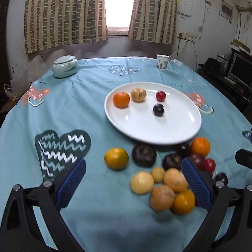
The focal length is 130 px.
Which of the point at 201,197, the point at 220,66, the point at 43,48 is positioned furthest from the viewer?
the point at 220,66

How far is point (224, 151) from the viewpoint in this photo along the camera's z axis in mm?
240

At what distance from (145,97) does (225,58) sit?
1528 millimetres

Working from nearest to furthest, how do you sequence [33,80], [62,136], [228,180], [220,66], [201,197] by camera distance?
[201,197] < [228,180] < [62,136] < [220,66] < [33,80]

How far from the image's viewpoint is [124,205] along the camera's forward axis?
168 millimetres

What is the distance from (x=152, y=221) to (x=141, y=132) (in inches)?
7.43

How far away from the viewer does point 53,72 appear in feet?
1.610

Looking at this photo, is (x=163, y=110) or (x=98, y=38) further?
(x=98, y=38)

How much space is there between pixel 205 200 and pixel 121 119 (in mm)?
263

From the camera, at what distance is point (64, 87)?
0.427m

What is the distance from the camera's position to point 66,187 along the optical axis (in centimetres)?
7.3

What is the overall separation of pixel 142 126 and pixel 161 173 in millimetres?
128

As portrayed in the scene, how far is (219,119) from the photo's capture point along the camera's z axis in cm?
32.7

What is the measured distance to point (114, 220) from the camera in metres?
0.147

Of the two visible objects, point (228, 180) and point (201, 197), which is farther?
point (228, 180)

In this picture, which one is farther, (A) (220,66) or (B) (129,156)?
(A) (220,66)

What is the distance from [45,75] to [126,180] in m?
0.661

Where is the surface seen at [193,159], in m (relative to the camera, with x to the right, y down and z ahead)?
(0.122, 0.062, 0.198)

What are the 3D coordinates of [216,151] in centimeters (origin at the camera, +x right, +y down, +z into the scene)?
(22.1, 6.4, 24.3)

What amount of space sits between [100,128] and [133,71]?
15.90 inches

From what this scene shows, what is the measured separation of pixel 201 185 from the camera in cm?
6.9

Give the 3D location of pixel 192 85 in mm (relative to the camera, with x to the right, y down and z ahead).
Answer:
(295, -183, 484)

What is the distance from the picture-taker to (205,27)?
0.871 metres
